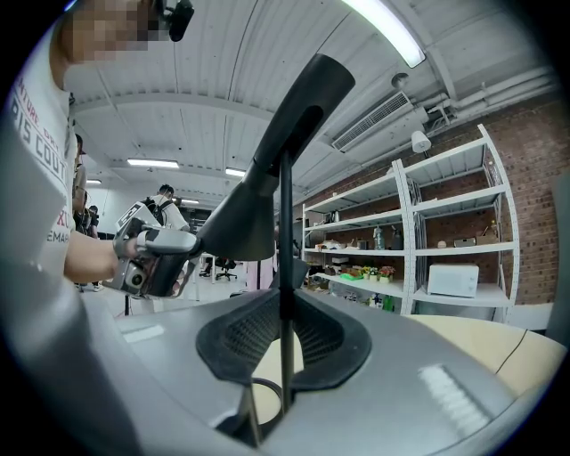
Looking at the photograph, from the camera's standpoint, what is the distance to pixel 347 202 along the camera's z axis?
2.200m

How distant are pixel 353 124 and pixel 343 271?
233.5cm

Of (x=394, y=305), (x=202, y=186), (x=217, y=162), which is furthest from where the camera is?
(x=202, y=186)

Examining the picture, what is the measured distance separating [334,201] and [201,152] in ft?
9.221

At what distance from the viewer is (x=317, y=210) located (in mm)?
2829

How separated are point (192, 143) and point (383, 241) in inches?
137.46

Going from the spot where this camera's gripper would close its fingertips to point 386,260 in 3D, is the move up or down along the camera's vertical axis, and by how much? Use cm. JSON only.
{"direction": "down", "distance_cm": 46.0}

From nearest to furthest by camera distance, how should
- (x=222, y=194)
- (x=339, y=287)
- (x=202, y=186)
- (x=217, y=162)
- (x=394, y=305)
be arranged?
(x=394, y=305) → (x=339, y=287) → (x=217, y=162) → (x=202, y=186) → (x=222, y=194)

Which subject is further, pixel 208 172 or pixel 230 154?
pixel 208 172

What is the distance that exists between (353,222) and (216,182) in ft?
12.482

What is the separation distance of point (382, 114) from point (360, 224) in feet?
5.029

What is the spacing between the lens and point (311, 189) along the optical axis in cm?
388.1

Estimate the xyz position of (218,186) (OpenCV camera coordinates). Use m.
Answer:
(-2.232, -1.252, 3.944)

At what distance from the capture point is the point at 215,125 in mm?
1682

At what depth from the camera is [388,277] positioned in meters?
1.337

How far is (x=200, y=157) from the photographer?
96.66 inches

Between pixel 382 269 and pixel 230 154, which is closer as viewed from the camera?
pixel 382 269

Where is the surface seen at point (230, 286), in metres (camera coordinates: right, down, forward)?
(-1.414, 1.489, 2.967)

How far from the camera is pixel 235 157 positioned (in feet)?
8.411

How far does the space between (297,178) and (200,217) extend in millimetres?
3799

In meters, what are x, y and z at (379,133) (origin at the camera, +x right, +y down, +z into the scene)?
(1.216, -1.226, 1.363)

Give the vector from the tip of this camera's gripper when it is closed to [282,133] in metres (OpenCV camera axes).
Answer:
(0.002, -0.139, 0.004)

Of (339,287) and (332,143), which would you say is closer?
(332,143)

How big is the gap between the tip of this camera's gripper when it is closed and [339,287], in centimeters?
257.5

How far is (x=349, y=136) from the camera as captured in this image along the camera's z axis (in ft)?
5.345

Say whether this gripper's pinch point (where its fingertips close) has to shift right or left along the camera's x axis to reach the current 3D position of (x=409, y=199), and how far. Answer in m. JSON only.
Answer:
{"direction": "right", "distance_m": 1.171}

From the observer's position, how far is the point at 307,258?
3316 mm
